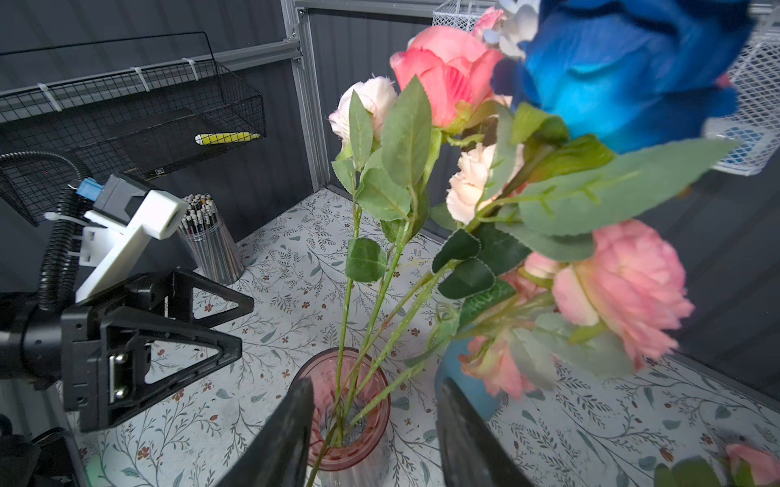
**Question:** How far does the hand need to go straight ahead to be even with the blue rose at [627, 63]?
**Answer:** Approximately 3.6 cm.

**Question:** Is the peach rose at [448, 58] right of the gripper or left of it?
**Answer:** Confirmed: right.

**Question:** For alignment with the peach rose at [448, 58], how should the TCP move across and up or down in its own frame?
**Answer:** Move 4.5 cm right and 10.7 cm up.

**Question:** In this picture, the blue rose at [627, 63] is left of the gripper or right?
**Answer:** Right for the blue rose at [627, 63].

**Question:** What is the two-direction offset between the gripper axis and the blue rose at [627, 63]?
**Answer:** You'd move 7.6 cm right and 9.5 cm up.

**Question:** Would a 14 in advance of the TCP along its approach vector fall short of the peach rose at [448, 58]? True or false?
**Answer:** false

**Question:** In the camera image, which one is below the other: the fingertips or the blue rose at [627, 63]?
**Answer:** The fingertips appear below the blue rose at [627, 63] in the camera image.

